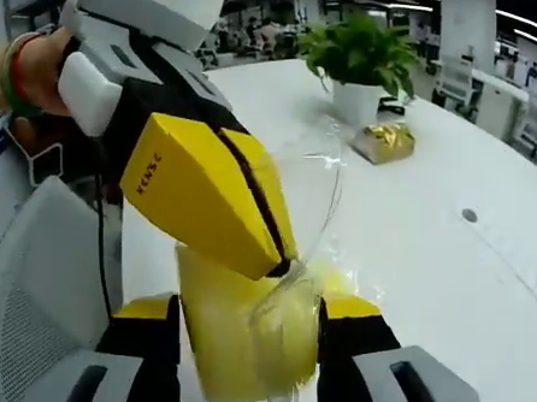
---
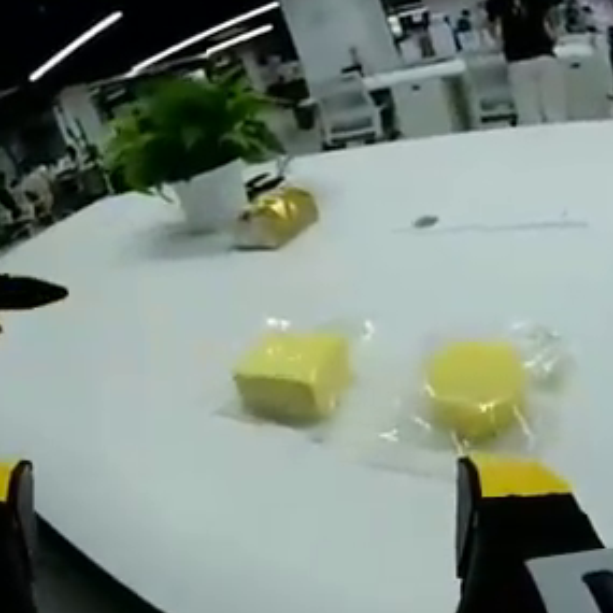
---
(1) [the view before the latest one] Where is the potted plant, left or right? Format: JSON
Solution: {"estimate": "right"}
